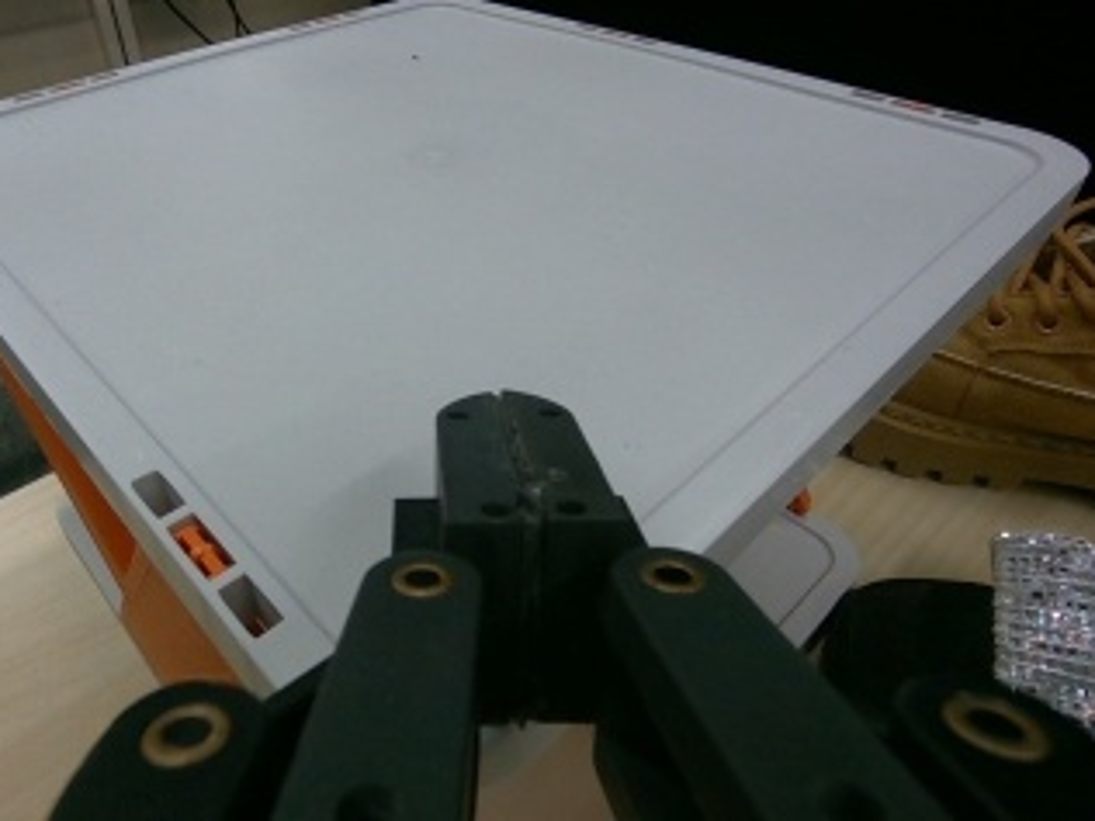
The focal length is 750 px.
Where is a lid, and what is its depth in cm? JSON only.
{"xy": [452, 213], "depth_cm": 18.5}
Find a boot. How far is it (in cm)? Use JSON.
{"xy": [1058, 362], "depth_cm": 29.2}
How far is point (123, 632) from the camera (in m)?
0.292
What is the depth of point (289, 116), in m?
0.233
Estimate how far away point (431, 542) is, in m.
0.085
